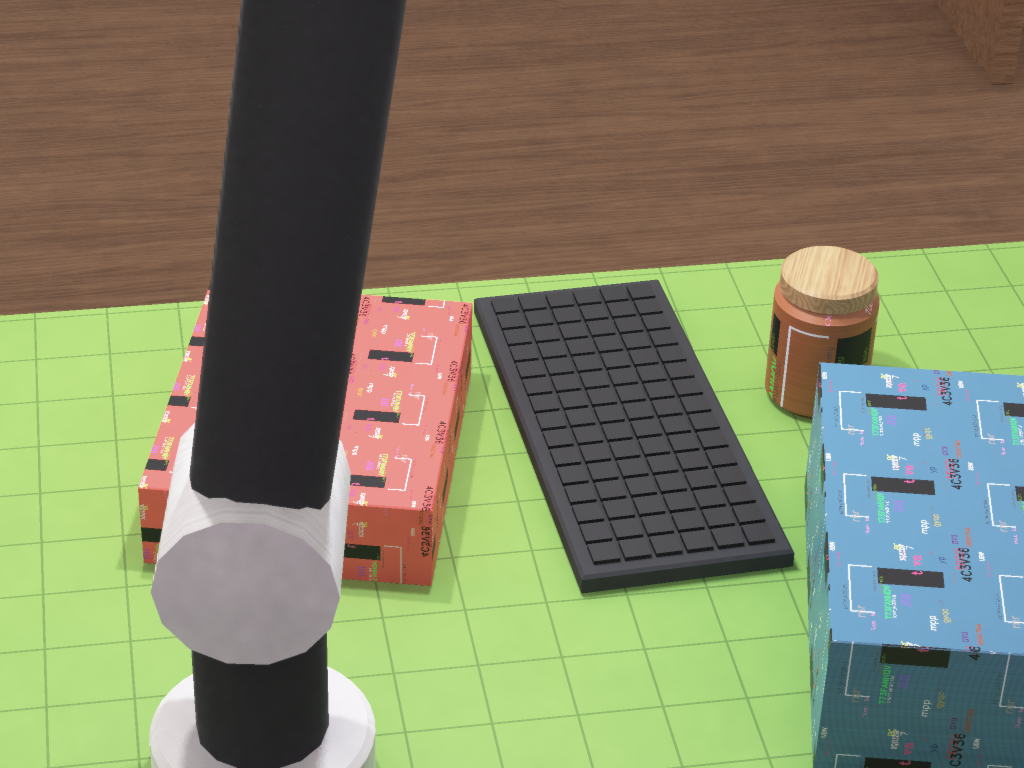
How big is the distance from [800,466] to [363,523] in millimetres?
297

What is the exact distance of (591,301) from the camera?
1675 millimetres

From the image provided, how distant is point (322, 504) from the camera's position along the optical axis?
1.201 metres

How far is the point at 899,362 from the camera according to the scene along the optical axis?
1.655 m

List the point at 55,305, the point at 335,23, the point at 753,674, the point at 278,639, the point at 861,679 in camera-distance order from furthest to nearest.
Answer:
1. the point at 55,305
2. the point at 753,674
3. the point at 861,679
4. the point at 278,639
5. the point at 335,23

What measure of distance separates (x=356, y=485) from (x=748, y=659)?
247mm

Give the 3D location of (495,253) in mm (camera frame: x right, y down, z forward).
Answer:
(-22, -175, 3324)

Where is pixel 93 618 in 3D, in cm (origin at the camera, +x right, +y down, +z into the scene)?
(-24.0, 13.5, 142.4)

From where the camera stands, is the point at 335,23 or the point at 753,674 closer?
the point at 335,23

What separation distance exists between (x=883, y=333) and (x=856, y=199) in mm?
1808

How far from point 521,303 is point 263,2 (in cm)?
65.4

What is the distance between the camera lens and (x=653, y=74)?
12.285ft

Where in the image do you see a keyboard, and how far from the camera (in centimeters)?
(628,438), 155.2 centimeters

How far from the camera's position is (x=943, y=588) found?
4.317 ft

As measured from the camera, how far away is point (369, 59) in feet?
3.439

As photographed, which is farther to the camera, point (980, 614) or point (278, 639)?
point (980, 614)

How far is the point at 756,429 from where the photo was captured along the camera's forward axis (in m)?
1.590

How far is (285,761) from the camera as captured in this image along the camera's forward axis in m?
1.279
